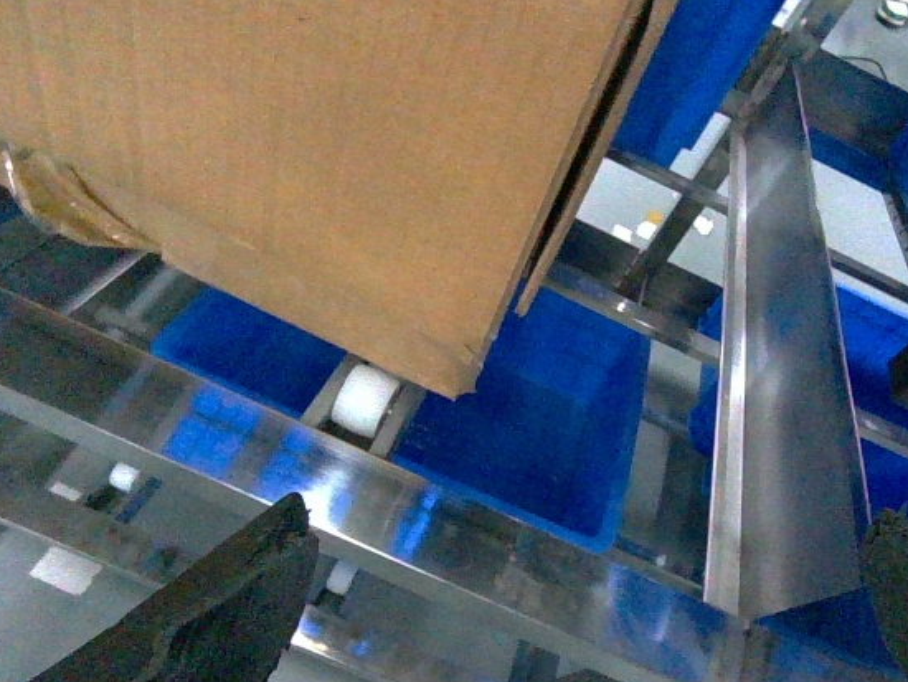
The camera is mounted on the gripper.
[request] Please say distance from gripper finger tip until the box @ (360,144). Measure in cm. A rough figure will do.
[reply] 17
